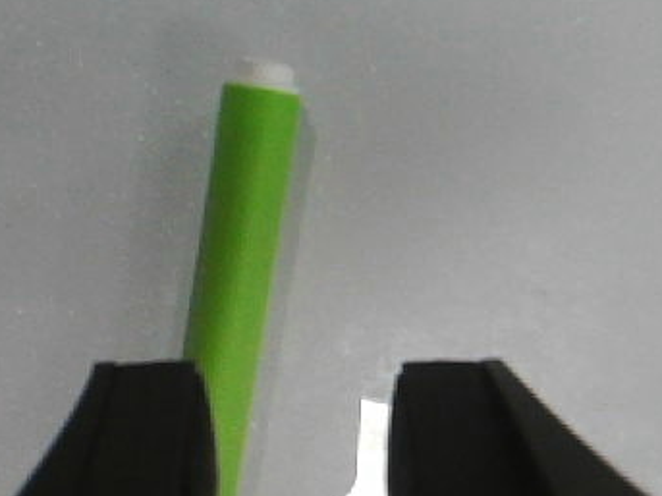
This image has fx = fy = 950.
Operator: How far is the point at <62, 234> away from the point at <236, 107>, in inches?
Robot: About 1.9 inches, straight-line.
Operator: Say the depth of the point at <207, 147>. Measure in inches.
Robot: Around 7.8 inches.
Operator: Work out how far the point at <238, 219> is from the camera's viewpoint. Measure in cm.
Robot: Maybe 18.9 centimetres.
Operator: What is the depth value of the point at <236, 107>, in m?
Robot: The depth is 0.184 metres.
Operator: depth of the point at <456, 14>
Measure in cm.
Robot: 19.8 centimetres.
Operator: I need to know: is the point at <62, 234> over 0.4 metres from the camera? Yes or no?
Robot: no
